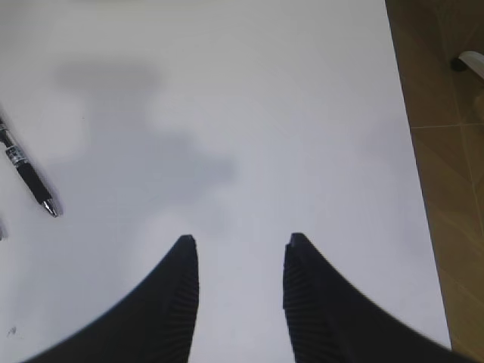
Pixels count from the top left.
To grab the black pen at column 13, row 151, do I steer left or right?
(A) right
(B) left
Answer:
B
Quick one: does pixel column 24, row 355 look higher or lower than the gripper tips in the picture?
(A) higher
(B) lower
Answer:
B
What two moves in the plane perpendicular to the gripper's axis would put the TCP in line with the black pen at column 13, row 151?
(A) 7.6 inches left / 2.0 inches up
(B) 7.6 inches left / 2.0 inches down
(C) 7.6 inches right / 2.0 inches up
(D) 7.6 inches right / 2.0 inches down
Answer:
B
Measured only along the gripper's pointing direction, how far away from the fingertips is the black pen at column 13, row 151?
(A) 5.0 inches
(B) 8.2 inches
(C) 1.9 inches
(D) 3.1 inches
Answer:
B
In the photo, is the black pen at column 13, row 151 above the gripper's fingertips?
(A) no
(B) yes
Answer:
B
